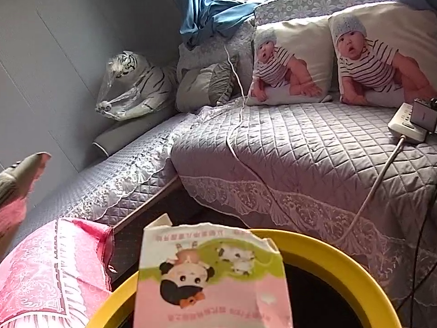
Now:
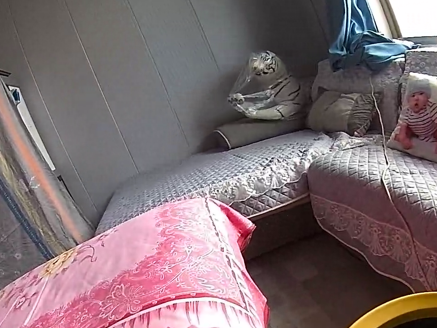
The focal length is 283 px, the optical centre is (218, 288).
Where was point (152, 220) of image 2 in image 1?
[10, 257]
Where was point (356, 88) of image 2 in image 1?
[214, 59]
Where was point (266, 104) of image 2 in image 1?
[133, 103]
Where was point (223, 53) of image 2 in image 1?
[86, 66]
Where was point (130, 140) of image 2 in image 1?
hidden
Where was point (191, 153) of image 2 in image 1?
[77, 171]
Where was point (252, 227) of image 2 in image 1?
[107, 230]
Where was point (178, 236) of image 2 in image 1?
[19, 266]
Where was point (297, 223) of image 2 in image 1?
[182, 207]
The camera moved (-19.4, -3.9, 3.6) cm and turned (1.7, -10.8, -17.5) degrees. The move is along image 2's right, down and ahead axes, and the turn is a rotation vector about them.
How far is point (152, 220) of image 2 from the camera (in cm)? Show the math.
In image 1: (10, 257)
Lens distortion: too large to triangulate
Depth ≈ 55.2 cm
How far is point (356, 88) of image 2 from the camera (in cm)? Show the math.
In image 1: (214, 59)
Lens distortion: too large to triangulate
Depth ≈ 112.1 cm
